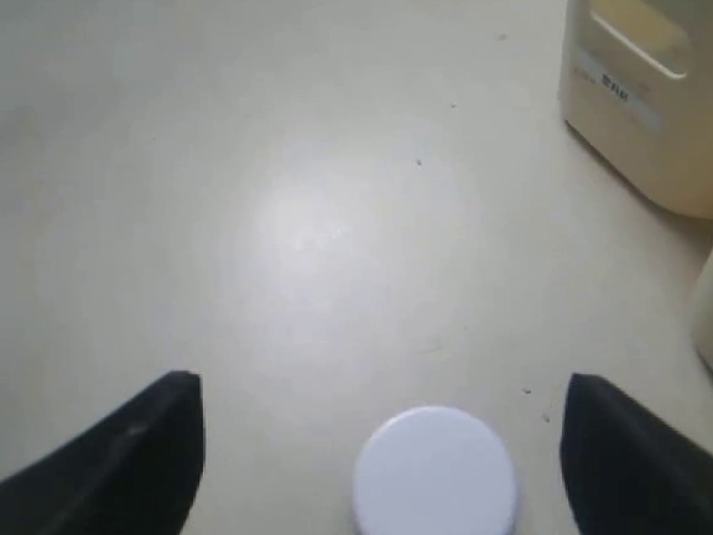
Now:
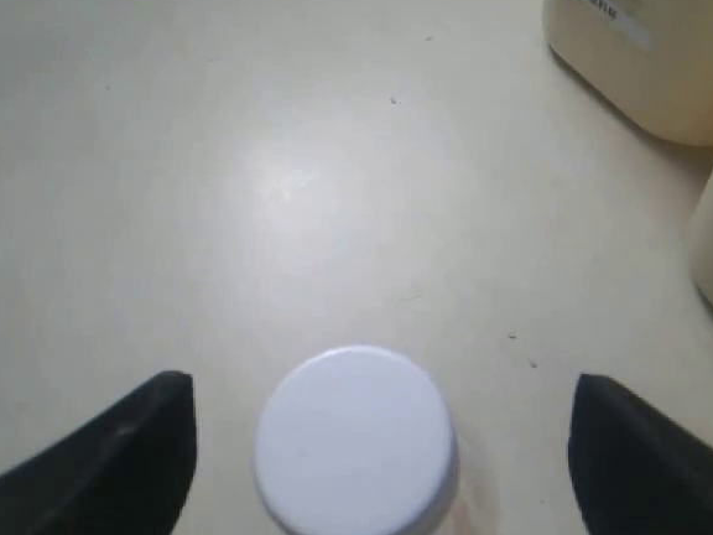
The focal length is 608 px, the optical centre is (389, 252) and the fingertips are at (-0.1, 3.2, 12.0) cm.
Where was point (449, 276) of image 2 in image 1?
[468, 331]
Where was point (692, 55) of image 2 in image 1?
[698, 138]
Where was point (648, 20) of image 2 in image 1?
[657, 105]
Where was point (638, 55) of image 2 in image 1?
[647, 135]
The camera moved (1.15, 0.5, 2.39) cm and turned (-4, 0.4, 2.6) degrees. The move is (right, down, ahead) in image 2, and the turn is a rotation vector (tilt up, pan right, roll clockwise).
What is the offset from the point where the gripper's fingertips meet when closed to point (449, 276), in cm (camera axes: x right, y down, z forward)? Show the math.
Match in image 1: (468, 331)
Lens distortion: small
Corrected for the turn = (468, 331) rotated by (4, -0.4, -2.6) degrees = (466, 285)
Parallax in x = 466 − 449 = 17 px
Pixels from centre = 466 − 389 = 77 px
Depth = (focal length × move right − pixels from centre × move ahead) ÷ parallax = (608 × 1.15 − 77 × 2.39) ÷ 17 = (699.2 − 184.03) ÷ 17 = 515.17 ÷ 17 = 30.3 cm
Right of the camera = (x − centre x) × depth ÷ focal length = (449 − 389) × 30.3 ÷ 608 = 3.0 cm
Down from the camera = (y − centre y) × depth ÷ focal length = (276 − 252) × 30.3 ÷ 608 = 1.2 cm
Offset = (right, down, depth) − fingertips = (3.0, 1.2, 30.3) − (-0.1, 3.2, 12.0) = (3.1, -2.0, 18.3) cm
If I closed now, would that point be between the fingertips? no
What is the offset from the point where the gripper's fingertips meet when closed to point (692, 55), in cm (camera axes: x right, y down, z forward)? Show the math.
Match in image 1: (698, 138)
Lens distortion: small
Corrected for the turn = (698, 138) rotated by (4, -0.4, -2.6) degrees = (691, 80)
Parallax in y = 80 − 55 = 25 px
Pixels from centre = 80 − 252 = -172 px
Depth = (focal length × move down − pixels from centre × move ahead) ÷ parallax = (608 × 0.5 − (-172) × 2.39) ÷ 25 = (304 − (-411.08)) ÷ 25 = 715.08 ÷ 25 = 28.6 cm
Right of the camera ≈ 14.1 cm
Down from the camera ≈ -9.2 cm
Offset = (right, down, depth) − fingertips = (14.1, -9.2, 28.6) − (-0.1, 3.2, 12.0) = (14.2, -12.4, 16.6) cm
If I closed now, would that point be between the fingertips? no
